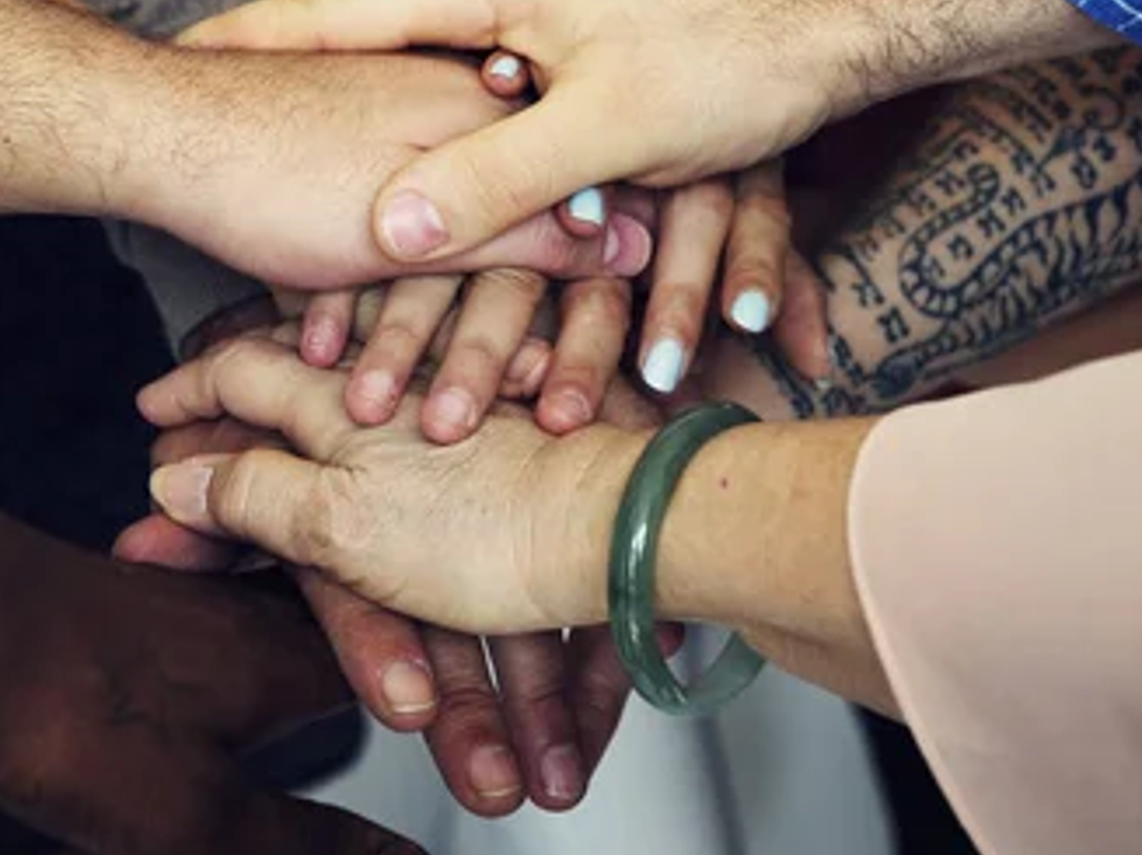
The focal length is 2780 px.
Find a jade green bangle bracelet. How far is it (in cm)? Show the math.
Pixel: (647, 570)
Edges: (665, 427), (672, 713)
Apparent span = √((672 - 665)² + (713 - 427)²) = 286 px
Real span ≈ 7.0 cm
Depth = focal length · real span / apparent span = 2780 · 7.0 / 286 = 68.0 cm
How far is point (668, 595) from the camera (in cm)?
67.6
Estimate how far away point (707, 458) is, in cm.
68.6
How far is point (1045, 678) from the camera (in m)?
0.597
